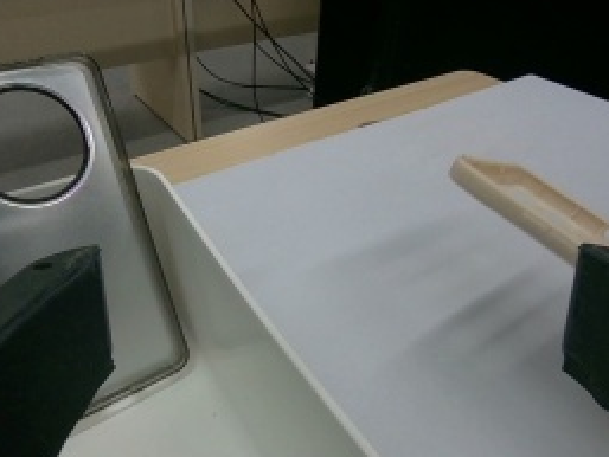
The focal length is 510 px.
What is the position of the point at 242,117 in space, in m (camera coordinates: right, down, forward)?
(-0.237, -0.427, 1.966)

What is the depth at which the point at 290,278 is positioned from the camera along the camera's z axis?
335mm

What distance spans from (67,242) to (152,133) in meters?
1.752

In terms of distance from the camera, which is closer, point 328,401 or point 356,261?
point 328,401

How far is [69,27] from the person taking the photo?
1.434 meters

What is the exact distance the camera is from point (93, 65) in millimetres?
239

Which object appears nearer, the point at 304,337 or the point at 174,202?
the point at 174,202

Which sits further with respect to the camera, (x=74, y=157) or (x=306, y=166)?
(x=74, y=157)

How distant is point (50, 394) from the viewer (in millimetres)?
75

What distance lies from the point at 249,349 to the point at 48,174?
5.582 feet

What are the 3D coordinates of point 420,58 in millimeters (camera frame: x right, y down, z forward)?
(339, -499, 1506)

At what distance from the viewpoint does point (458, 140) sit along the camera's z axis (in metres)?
0.504

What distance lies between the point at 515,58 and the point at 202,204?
112.3 centimetres

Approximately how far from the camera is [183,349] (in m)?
0.272

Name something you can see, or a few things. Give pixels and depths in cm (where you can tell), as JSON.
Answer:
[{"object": "cream case", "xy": [534, 209]}, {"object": "grey case", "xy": [48, 216], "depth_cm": 23.1}, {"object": "bin", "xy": [268, 337], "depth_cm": 18.1}]

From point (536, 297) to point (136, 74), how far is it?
2.043 m

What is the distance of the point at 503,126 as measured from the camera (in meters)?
0.532

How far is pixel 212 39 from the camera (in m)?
1.680
